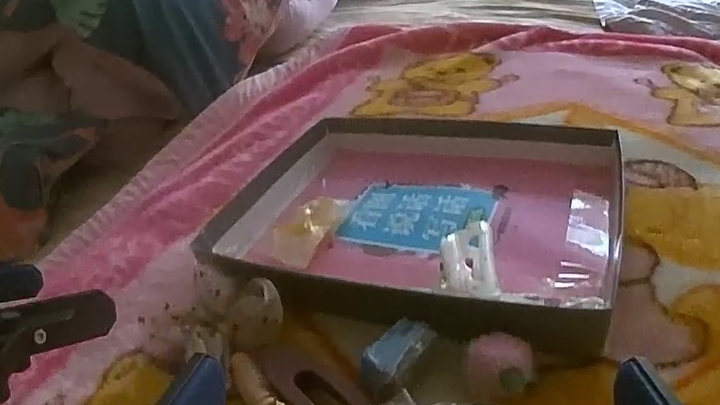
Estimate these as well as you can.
### The box at pixel x=548, y=187 remains still. In the picture, must the pink fuzzy pom-pom travel down or up to get to it?
up

### is the pink fuzzy pom-pom more than 0.083 m across
(yes/no)
no

### The pink fuzzy pom-pom is fixed in place. Closer to the camera or farther from it: which way does the box at pixel x=548, y=187 have to go to reach it?
closer

